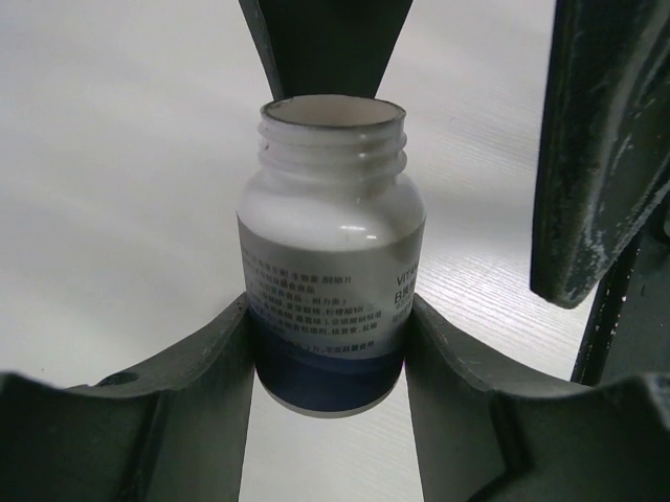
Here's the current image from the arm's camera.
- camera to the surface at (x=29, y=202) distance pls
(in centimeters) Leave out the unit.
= 37.9
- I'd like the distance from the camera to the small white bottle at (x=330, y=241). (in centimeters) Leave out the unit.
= 9.4
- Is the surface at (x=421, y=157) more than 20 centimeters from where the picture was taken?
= Yes.
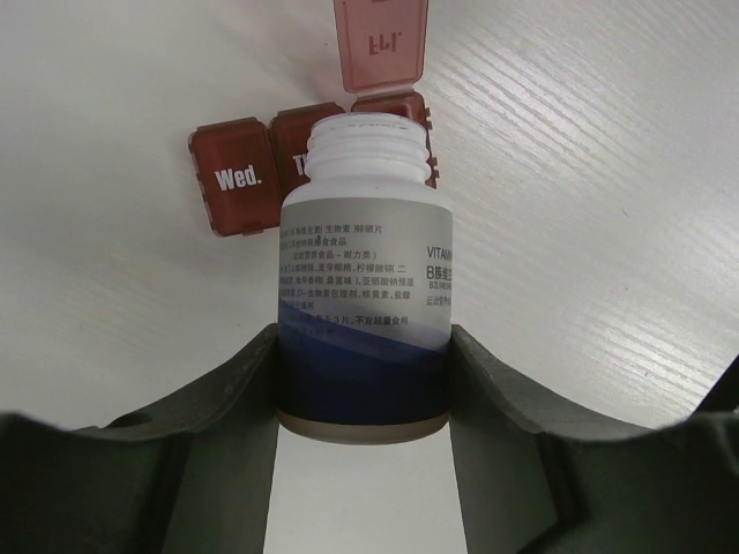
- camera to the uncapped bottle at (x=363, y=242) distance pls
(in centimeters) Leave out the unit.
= 11.1
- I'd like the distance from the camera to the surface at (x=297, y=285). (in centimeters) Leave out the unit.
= 11.8
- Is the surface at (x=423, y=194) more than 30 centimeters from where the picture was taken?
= No.
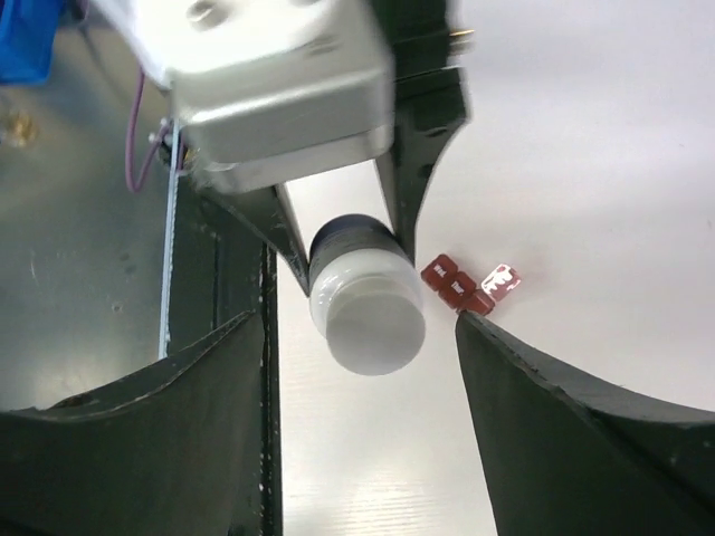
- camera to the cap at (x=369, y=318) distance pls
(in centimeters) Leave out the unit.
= 16.9
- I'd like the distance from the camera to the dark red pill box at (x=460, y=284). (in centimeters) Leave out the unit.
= 49.9
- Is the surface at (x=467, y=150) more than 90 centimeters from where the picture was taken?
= No.
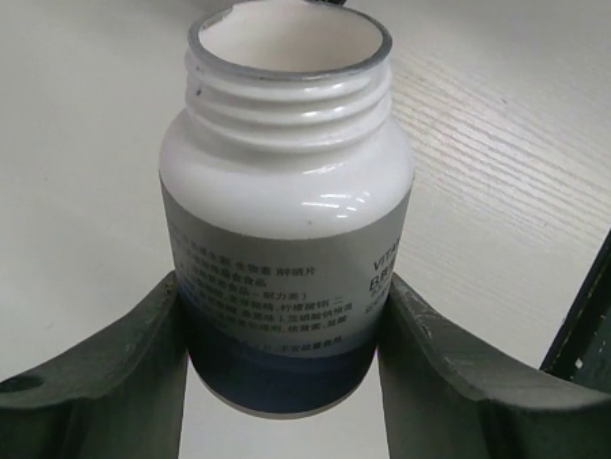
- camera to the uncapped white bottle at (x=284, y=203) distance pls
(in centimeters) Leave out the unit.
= 9.0
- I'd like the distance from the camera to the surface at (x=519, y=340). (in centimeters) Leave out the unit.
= 34.6
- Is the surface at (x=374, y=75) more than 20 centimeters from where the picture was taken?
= No.
